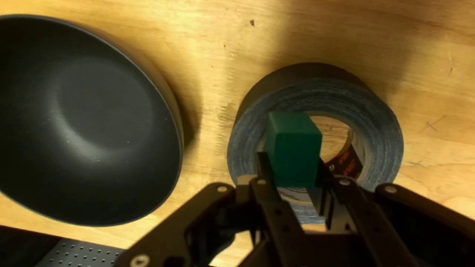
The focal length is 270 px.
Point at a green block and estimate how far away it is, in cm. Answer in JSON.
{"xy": [294, 136], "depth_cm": 13.5}
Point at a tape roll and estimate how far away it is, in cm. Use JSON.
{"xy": [314, 88], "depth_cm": 18.0}
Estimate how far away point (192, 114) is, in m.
0.252
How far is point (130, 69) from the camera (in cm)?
23.3
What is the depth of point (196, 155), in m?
0.273
